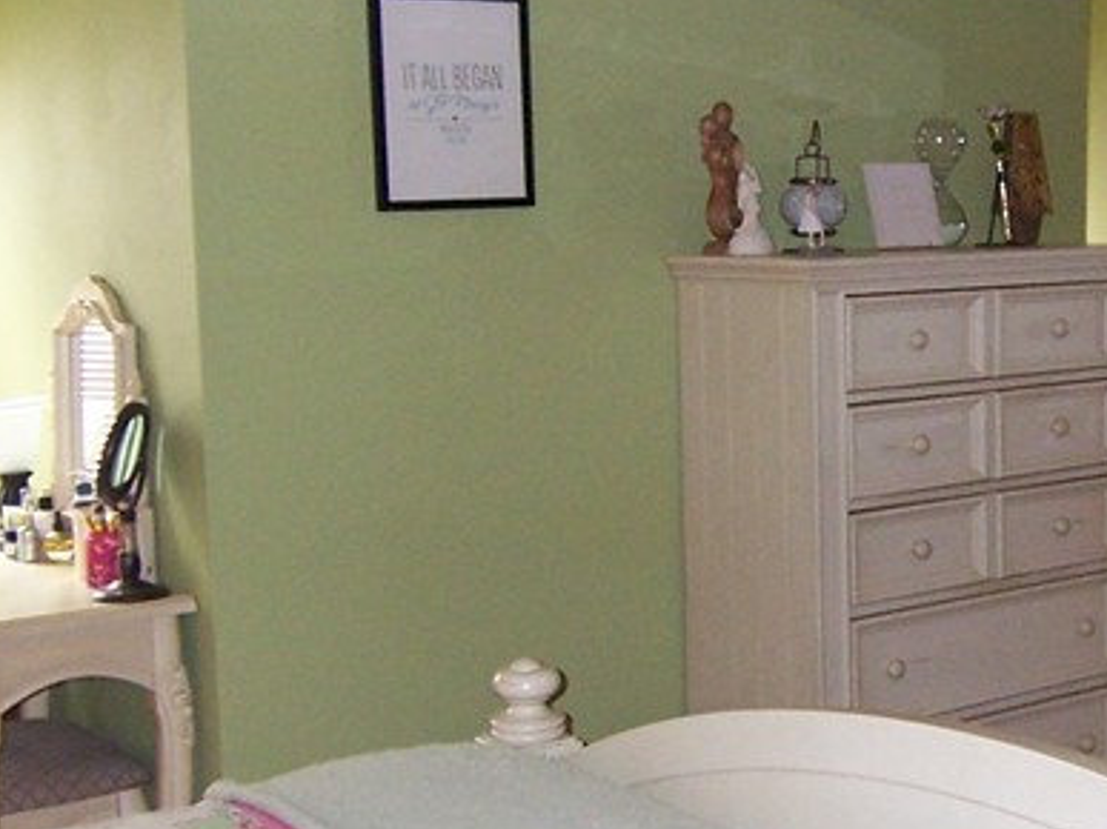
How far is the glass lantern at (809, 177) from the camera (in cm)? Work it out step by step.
Edges: (812, 119), (812, 250)
Actual size ≈ 27.3 cm
Size in the image = 250 − 119 = 131 px
Focal length ≈ 1940 px
Distance from the camera = focal length × actual size ÷ size in the image = 1940 × 27.3 ÷ 131 = 404.3 cm
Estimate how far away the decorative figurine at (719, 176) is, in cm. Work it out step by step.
Edges: (717, 100), (727, 250)
Actual size ≈ 30.4 cm
Size in the image = √((727 − 717)² + (250 − 100)²) = 150 px
Distance from the camera = focal length × actual size ÷ size in the image = 1940 × 30.4 ÷ 150 = 393.2 cm
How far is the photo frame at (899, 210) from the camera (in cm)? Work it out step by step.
Edges: (903, 161), (903, 249)
Actual size ≈ 19.2 cm
Size in the image = 249 − 161 = 88 px
Distance from the camera = focal length × actual size ÷ size in the image = 1940 × 19.2 ÷ 88 = 423.3 cm
